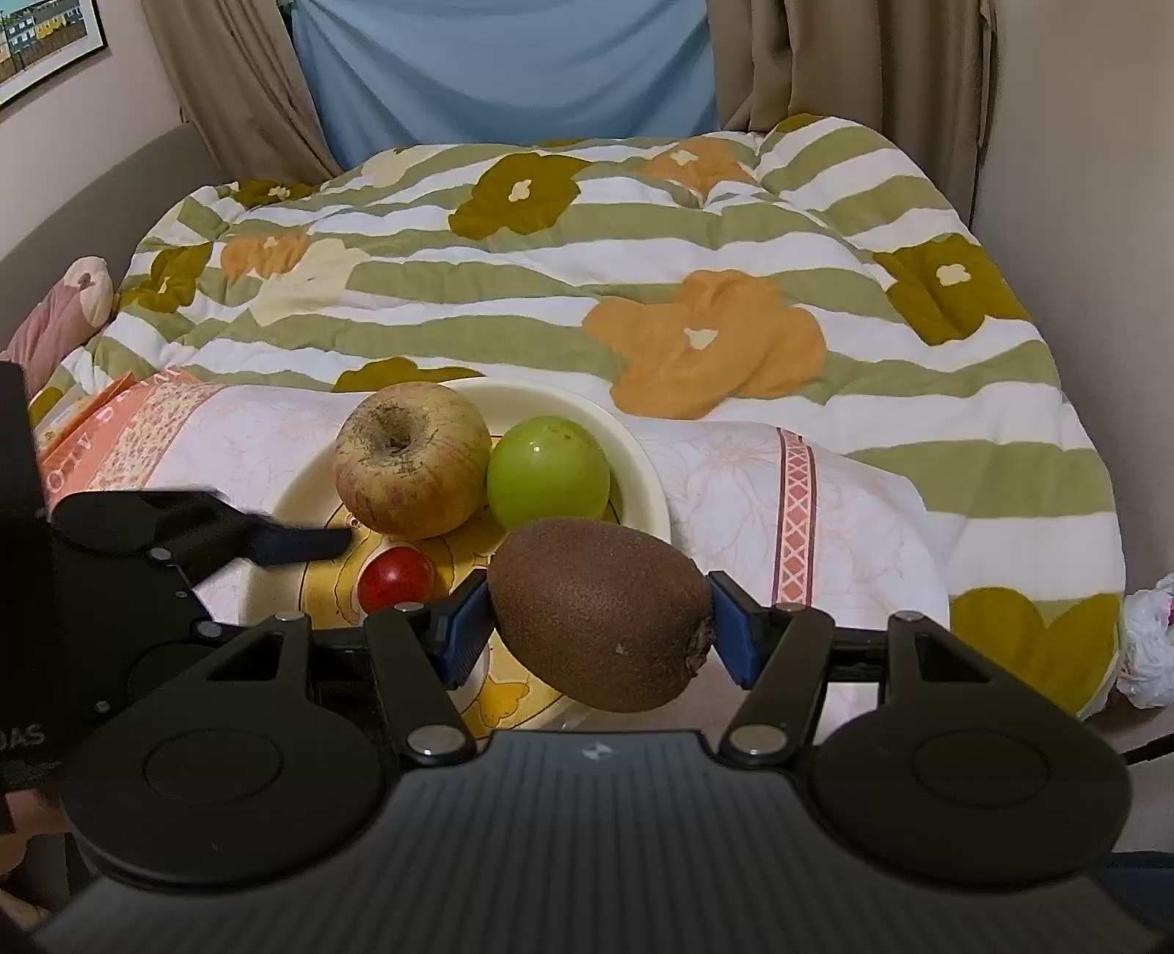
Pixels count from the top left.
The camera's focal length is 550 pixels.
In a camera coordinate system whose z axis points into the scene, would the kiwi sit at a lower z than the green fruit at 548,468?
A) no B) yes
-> B) yes
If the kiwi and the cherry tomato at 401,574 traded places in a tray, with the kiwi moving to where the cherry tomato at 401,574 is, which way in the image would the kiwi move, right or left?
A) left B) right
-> A) left
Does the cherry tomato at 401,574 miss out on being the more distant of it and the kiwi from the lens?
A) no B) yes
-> A) no
